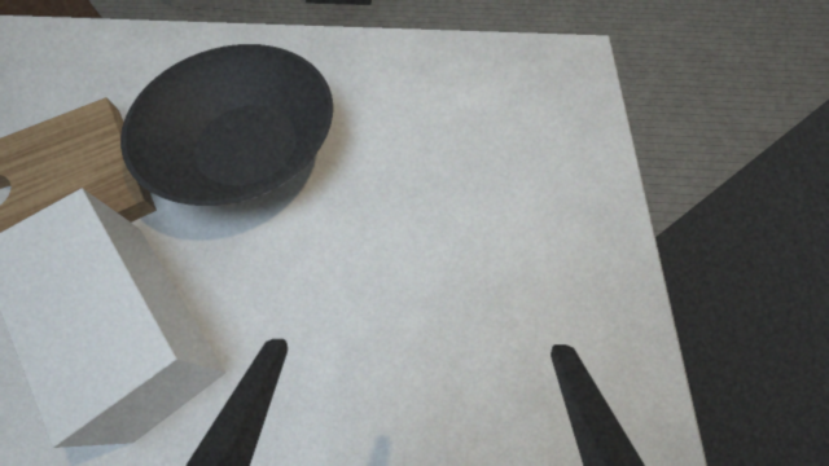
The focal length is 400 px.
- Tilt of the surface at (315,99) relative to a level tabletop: 46°
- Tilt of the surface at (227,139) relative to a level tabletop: 0°
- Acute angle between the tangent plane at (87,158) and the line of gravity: 90°
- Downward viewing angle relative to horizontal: 64°
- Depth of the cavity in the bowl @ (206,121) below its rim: 1.0 inches
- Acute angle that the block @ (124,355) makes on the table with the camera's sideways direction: 50°
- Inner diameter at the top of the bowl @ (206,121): 4.5 inches
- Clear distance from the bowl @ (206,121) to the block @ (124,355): 0.7 inches
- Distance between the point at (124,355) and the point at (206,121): 6.3 inches
